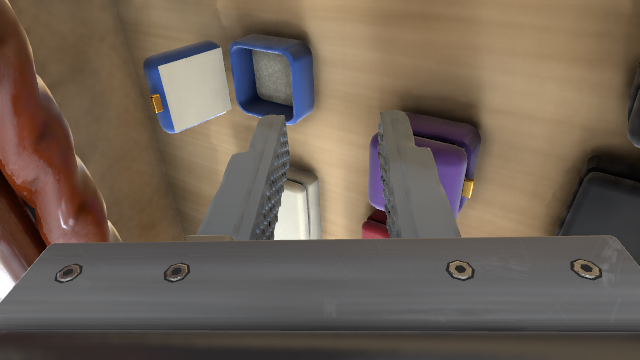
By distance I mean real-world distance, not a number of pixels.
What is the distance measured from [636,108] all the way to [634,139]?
0.42 inches

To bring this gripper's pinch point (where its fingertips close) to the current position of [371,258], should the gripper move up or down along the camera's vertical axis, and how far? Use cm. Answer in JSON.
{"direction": "down", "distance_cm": 3.2}

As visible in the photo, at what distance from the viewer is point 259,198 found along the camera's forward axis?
113 millimetres

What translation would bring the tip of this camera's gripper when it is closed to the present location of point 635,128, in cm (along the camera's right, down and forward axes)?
(10.3, 0.0, -2.4)

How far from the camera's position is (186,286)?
2.79 inches

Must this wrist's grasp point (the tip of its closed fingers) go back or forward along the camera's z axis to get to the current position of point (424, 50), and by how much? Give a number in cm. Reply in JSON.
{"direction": "forward", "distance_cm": 3.7}

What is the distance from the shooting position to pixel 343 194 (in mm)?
281

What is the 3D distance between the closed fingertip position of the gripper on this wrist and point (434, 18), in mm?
80

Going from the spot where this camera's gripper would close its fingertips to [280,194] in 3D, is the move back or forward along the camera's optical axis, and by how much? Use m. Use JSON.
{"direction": "back", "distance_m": 0.021}

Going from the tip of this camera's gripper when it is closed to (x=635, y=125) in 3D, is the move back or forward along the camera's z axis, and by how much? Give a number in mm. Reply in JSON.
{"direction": "back", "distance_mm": 24}

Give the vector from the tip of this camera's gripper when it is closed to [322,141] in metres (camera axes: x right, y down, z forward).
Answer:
(-0.004, -0.007, 0.104)

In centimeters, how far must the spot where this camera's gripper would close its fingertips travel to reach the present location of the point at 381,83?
7.4

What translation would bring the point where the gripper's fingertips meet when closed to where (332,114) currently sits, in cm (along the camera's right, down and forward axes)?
(0.3, -2.2, 8.8)

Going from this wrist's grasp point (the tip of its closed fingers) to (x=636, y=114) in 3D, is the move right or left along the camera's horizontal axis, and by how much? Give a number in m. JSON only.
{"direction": "right", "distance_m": 0.102}

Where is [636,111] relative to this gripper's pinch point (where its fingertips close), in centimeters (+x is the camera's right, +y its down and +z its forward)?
(10.2, -0.5, -2.5)

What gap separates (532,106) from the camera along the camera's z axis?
0.612 feet

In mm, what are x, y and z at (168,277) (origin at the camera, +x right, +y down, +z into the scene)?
(-27, 17, 73)

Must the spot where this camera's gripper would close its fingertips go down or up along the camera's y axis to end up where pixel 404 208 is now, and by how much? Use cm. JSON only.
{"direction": "down", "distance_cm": 2.5}
